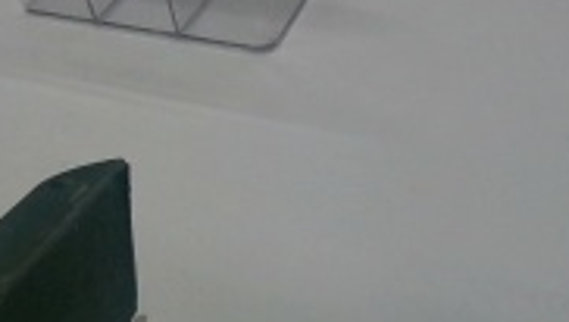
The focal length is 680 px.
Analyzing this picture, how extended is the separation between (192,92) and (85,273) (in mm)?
199

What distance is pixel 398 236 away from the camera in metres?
0.214

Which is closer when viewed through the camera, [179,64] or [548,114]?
[548,114]

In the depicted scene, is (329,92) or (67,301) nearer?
(67,301)

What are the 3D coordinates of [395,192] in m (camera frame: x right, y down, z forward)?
(0.037, 0.010, 0.226)

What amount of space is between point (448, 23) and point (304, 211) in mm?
113

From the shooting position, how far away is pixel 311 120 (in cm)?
25.5

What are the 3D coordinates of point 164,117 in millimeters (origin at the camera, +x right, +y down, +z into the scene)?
(-46, -17, 266)

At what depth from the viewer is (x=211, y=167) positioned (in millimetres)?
245

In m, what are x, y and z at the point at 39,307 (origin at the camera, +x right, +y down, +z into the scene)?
(-0.025, 0.015, 0.070)

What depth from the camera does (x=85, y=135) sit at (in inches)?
10.46

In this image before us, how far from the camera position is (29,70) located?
299 millimetres

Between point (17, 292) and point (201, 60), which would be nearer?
point (17, 292)

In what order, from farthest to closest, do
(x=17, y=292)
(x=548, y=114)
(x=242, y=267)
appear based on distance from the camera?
(x=548, y=114) > (x=242, y=267) > (x=17, y=292)

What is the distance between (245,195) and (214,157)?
0.073 feet

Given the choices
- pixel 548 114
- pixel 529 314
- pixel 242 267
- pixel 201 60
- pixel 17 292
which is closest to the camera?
pixel 17 292

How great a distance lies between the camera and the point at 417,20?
0.942 feet

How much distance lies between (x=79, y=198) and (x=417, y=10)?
9.25 inches

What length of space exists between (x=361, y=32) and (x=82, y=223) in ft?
0.729

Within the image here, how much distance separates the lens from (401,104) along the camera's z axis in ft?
0.834

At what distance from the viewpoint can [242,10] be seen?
0.278m

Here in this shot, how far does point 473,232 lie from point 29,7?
0.759 feet

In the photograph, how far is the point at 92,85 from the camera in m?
0.286
